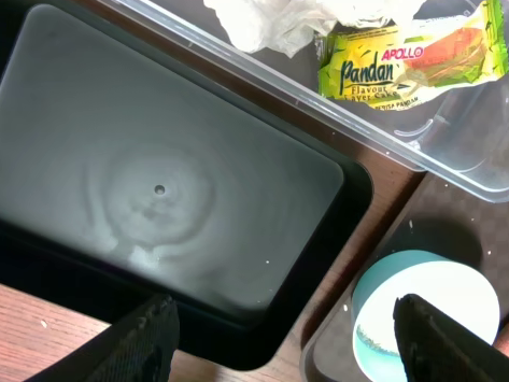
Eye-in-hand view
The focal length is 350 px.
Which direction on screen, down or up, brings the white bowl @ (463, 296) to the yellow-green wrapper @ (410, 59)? up
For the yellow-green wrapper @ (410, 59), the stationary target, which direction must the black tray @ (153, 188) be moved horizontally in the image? right
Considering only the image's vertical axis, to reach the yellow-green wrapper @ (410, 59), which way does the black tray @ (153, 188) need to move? up
